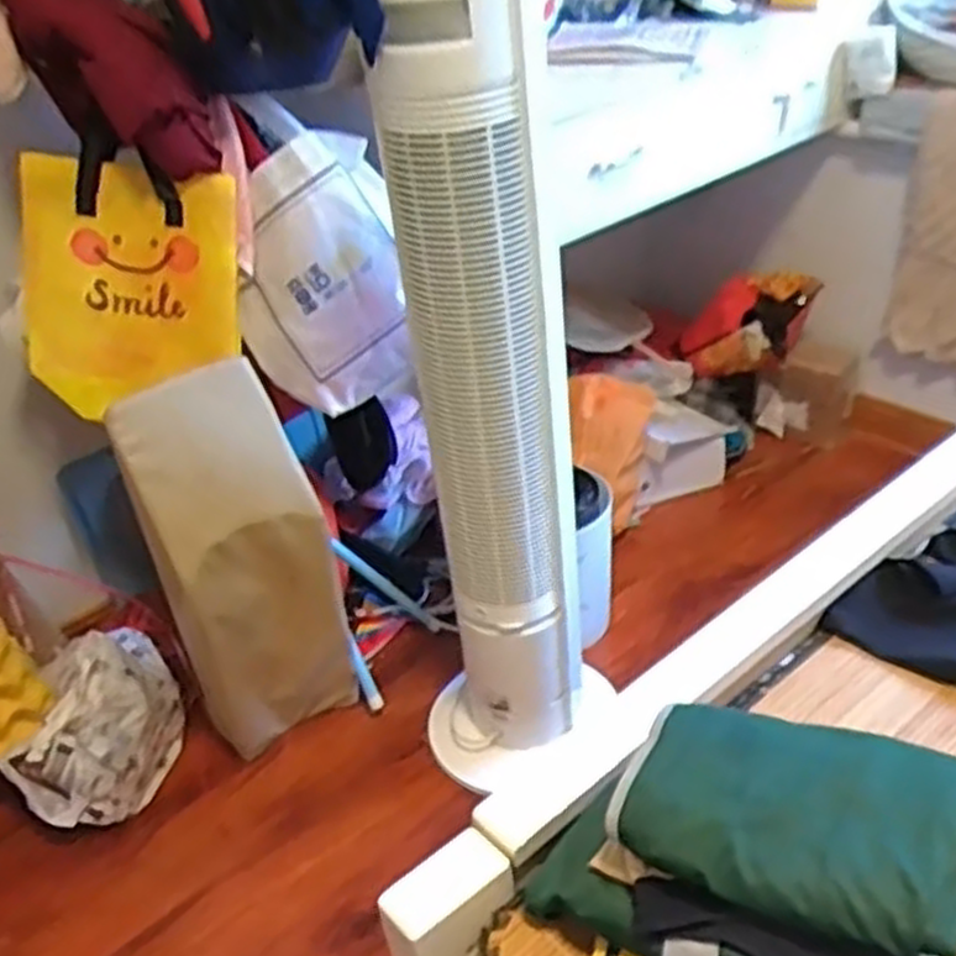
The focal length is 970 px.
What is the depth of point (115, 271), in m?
1.105
